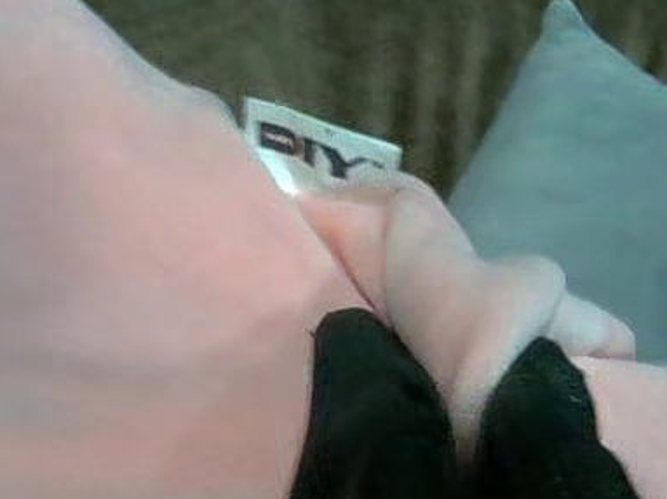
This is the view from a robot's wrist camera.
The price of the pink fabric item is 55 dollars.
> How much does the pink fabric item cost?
It costs 55 dollars.
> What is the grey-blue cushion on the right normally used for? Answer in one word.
Comfort
> Say which is more distant from the camera: the point at (39, 404) or the white label at (317, 153).
white label
> Compare the spot at pixel (302, 225) with the spot at pixel (504, 150): which one is closer to the camera?
spot at pixel (302, 225)
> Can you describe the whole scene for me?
Two black gripper fingers are at a bunched-up fold of soft, pale pink fabric, and a white tag with dark lettering sticks out from its edge. A grey-blue cushion sits at the right, in front of a dark brownish background.
> Hey, which is nearer the camera, the spot at pixel (384, 117) or the spot at pixel (101, 364)?
spot at pixel (101, 364)
> How far away does the spot at pixel (359, 134) sit from the point where this was shot in cm? Leave out the unit.
42.1
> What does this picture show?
It shows a close-up of black gripper fingers at a fold of pale pink fabric with a white tag, next to a grey-blue cushion.
